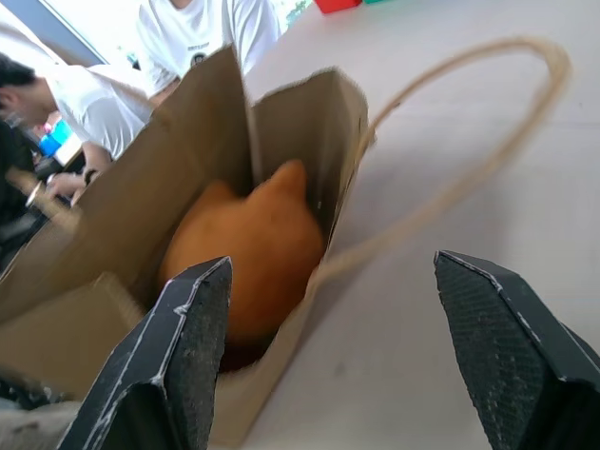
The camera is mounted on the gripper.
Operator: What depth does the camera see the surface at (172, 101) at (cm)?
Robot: It's 22.6 cm away.
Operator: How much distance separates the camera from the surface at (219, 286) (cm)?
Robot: It's about 8.6 cm away.
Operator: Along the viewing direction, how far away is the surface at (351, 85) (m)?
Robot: Maybe 0.210 m.
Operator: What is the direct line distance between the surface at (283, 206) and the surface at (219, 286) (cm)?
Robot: About 14.3 cm, straight-line.
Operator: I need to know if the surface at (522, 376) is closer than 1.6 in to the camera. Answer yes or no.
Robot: no
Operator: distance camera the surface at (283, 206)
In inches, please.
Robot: 8.9 in or so.
